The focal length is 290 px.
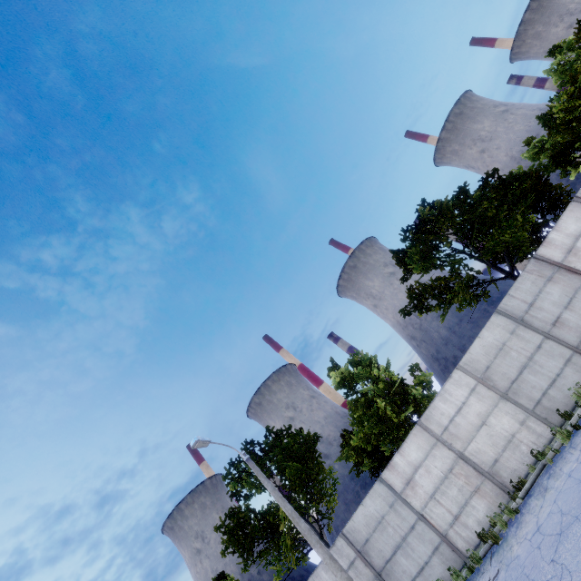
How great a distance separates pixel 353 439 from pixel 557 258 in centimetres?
1287

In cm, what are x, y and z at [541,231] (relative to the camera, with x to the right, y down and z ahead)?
(1719, -401, 1989)

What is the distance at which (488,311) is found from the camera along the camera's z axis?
2785 inches

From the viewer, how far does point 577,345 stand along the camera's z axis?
11.0 metres

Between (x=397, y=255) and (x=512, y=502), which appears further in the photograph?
(x=397, y=255)

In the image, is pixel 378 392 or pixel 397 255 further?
pixel 397 255

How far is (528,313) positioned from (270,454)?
14814 mm

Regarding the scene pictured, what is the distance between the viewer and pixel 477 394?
11828 millimetres

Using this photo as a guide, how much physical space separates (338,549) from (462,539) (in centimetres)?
493

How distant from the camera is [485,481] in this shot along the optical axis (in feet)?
36.1

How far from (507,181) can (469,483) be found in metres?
15.0

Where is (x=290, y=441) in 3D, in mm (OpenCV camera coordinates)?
(-30, 9829, 18891)

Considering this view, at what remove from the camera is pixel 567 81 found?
2686 centimetres

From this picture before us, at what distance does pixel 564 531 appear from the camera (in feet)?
23.7

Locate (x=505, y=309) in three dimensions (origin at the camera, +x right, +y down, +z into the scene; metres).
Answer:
(9.16, 0.79, 12.39)

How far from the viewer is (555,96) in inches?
630

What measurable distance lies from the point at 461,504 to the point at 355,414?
577 centimetres

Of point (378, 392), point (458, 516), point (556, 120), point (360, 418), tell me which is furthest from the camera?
point (556, 120)

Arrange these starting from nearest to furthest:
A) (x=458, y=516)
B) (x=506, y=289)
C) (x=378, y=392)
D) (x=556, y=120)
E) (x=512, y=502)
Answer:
(x=512, y=502) < (x=458, y=516) < (x=378, y=392) < (x=556, y=120) < (x=506, y=289)

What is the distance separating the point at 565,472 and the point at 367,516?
289 inches

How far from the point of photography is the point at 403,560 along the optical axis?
37.2 ft

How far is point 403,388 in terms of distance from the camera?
14672mm

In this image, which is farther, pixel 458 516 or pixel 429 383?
pixel 429 383
